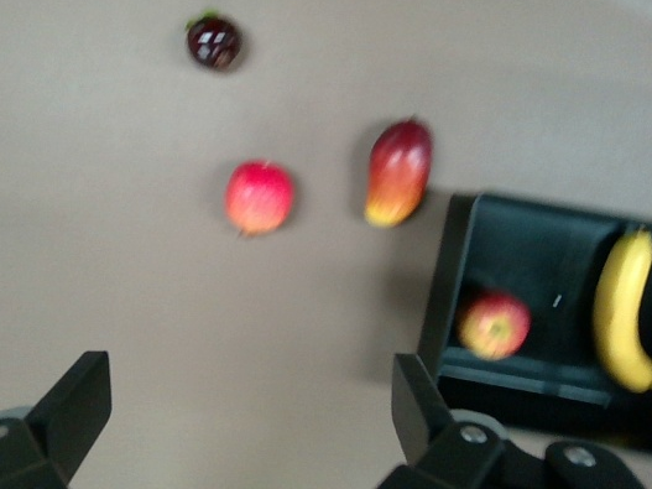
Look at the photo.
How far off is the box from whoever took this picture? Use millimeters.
497 millimetres.
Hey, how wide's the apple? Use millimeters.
68 millimetres.
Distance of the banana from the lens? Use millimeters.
532 millimetres.
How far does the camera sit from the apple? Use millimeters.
509 millimetres.
